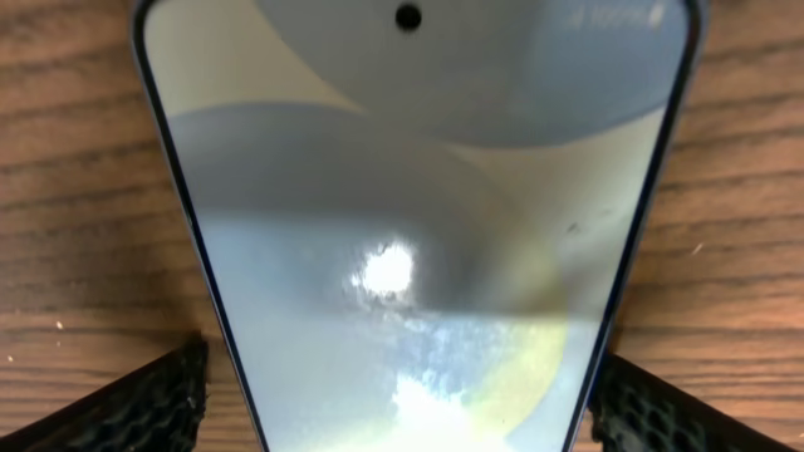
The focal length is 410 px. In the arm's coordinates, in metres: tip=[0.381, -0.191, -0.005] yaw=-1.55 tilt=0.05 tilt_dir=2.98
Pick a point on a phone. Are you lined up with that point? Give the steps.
Phone: at (415, 142)
Spot straight below the gripper: (399, 371)
Offset right in the picture ~ 0.002 m
Offset up in the picture ~ 0.056 m
Picture right, in the arm's axes = (cos(yaw), sin(yaw)) = (cos(-1.55), sin(-1.55)) = (0.021, -1.000)
Picture up, in the arm's axes = (-sin(yaw), cos(yaw)) = (1.000, 0.021)
Move = offset right * picture right + offset up * picture up = 0.002 * (0.021, -1.000) + 0.056 * (1.000, 0.021) = (0.056, -0.001) m
Goal = tip + move = (0.381, -0.191) + (0.056, -0.001) = (0.437, -0.192) m
Length of the move = sqrt(0.056**2 + (-0.001)**2) = 0.056 m
Lined up (within 0.02 m)? 0.056 >= 0.02, so no
